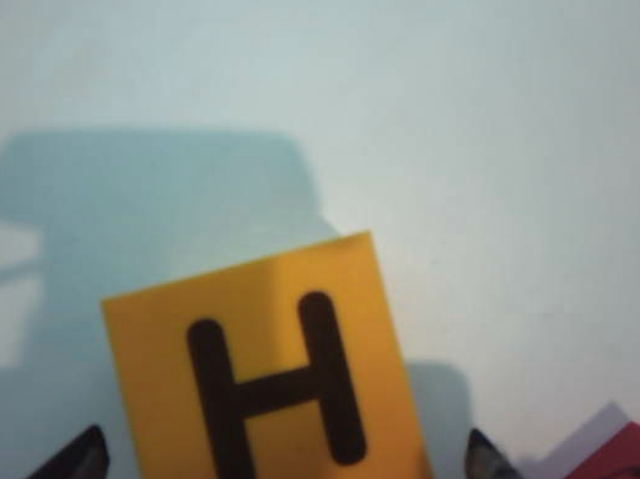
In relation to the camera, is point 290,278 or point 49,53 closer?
point 290,278

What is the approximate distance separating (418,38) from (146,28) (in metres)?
0.075

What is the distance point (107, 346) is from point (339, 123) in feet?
0.283

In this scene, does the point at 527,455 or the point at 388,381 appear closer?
the point at 388,381

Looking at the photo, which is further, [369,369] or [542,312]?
[542,312]

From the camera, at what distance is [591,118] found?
15.5cm

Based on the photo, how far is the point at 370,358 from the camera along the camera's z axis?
0.101 m

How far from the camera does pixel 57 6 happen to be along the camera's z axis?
153 millimetres

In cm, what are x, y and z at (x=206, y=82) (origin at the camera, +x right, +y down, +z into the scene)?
(-3.1, -4.3, 15.3)

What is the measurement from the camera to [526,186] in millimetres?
154

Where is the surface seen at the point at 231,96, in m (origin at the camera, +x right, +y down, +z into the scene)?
(-0.024, -0.039, 0.153)

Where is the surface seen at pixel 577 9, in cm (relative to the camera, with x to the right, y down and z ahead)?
(7.4, -6.6, 15.7)

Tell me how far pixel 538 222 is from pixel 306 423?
0.091 meters

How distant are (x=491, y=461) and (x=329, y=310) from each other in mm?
36

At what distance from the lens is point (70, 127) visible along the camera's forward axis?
0.152 meters

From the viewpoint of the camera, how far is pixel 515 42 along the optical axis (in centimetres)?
15.6

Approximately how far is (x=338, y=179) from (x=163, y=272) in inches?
2.09

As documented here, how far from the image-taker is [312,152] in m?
0.153

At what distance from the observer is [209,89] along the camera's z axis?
0.153 m

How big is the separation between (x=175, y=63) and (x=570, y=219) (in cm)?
11.8

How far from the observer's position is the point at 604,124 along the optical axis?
6.12 inches
